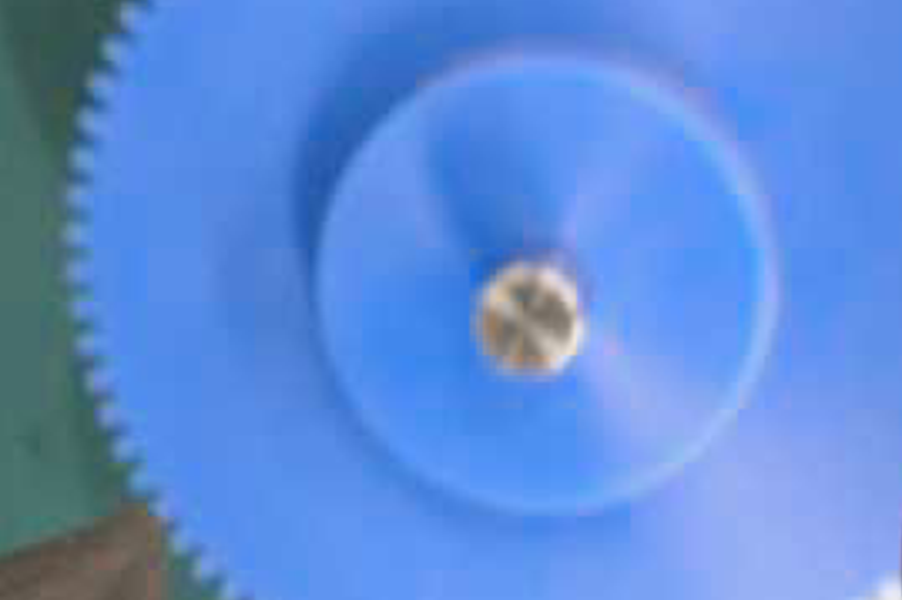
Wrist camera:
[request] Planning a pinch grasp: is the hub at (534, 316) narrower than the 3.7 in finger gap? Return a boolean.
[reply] true
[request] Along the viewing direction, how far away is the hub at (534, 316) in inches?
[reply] 9.5
